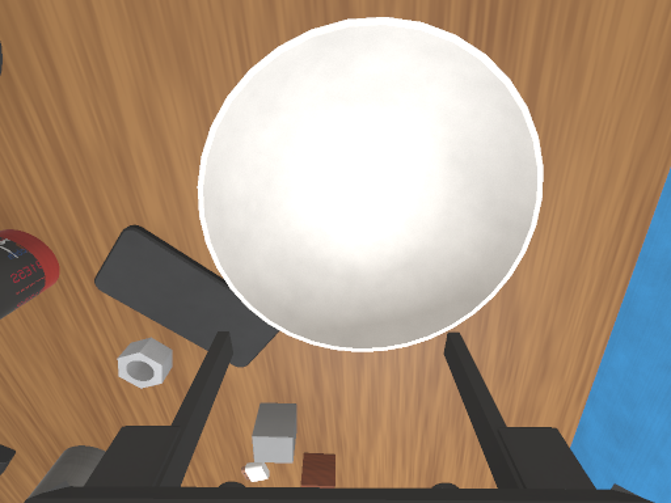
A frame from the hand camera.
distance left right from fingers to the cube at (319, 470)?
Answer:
0.020 metres to the left
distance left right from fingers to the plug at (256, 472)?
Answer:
0.093 metres to the left
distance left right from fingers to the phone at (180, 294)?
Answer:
0.133 metres to the left
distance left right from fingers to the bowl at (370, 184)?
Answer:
0.023 metres to the right
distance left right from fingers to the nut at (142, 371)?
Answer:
0.185 metres to the left
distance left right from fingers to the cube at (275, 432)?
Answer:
0.058 metres to the left
